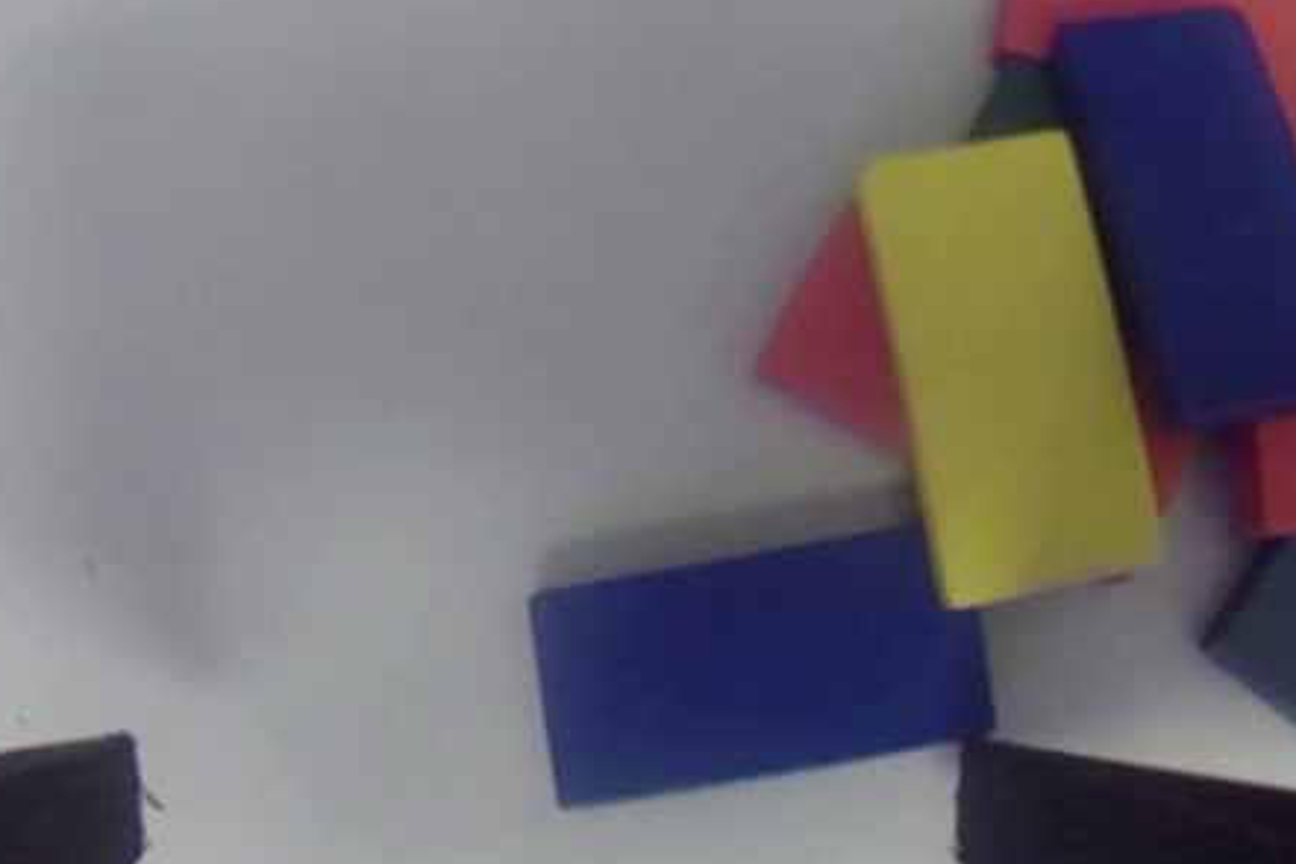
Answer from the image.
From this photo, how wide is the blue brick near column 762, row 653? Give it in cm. 2 centimeters
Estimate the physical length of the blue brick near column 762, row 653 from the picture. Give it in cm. 4 centimeters
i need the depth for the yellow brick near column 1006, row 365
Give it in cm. 12 centimeters
